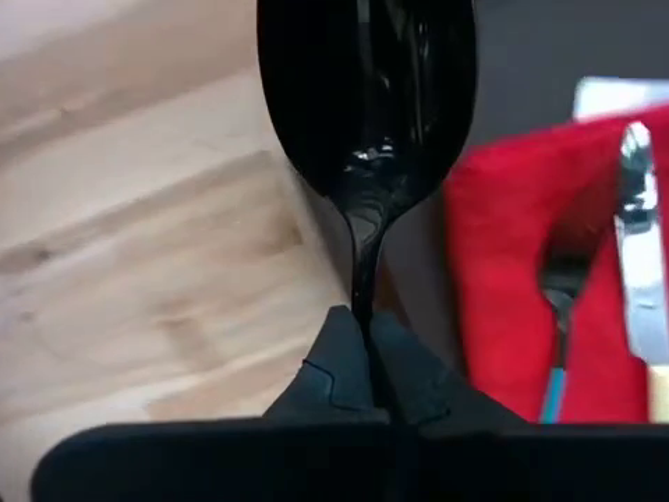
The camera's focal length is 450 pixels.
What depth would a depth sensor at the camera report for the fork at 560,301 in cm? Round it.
20 cm.
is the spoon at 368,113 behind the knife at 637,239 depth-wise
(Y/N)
N.
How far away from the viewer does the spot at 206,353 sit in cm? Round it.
21 cm.
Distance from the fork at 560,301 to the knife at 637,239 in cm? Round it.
4 cm.
